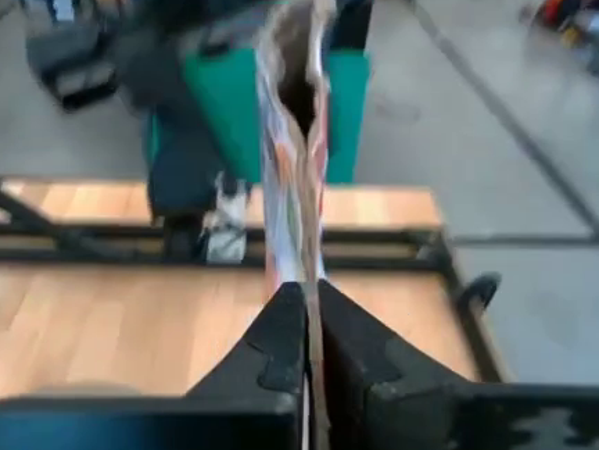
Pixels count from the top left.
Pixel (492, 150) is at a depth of 2.6 m.
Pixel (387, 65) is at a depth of 3.3 m.
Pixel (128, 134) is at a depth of 2.4 m.
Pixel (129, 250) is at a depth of 0.6 m.
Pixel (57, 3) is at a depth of 1.6 m.
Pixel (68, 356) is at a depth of 0.5 m.
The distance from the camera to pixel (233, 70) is 1.6 m.
